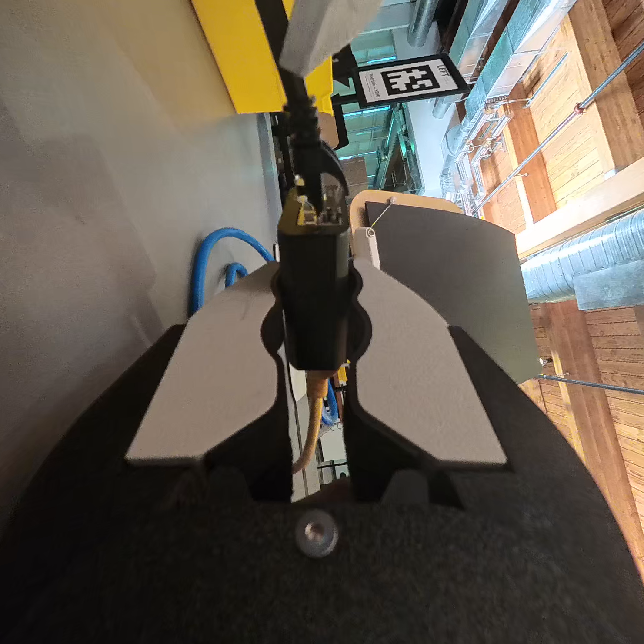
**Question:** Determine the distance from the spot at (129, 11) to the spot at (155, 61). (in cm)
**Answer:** 2.3 cm.

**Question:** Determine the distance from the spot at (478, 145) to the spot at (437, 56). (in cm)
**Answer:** 438.9 cm.

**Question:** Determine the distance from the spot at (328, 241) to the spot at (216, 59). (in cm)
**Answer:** 29.8 cm.

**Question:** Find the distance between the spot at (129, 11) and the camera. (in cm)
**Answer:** 14.8 cm.

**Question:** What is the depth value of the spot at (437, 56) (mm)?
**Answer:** 1041 mm.

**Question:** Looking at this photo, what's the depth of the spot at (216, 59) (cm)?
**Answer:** 28.7 cm.

